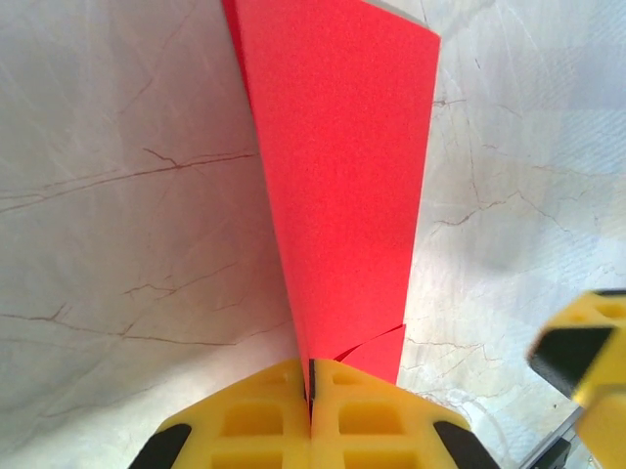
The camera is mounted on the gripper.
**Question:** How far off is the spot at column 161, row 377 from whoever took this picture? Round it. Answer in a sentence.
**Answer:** Along the camera's viewing axis, the spot at column 161, row 377 is 9 centimeters out.

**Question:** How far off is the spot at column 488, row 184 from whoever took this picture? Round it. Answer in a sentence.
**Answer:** Along the camera's viewing axis, the spot at column 488, row 184 is 17 centimeters out.

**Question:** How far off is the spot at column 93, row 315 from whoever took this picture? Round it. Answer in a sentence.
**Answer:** Along the camera's viewing axis, the spot at column 93, row 315 is 8 centimeters out.

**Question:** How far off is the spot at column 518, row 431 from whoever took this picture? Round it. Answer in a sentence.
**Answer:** Along the camera's viewing axis, the spot at column 518, row 431 is 31 centimeters out.

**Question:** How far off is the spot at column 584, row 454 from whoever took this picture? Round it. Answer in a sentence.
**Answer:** Along the camera's viewing axis, the spot at column 584, row 454 is 49 centimeters out.

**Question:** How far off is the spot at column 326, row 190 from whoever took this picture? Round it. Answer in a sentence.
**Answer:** Along the camera's viewing axis, the spot at column 326, row 190 is 11 centimeters out.

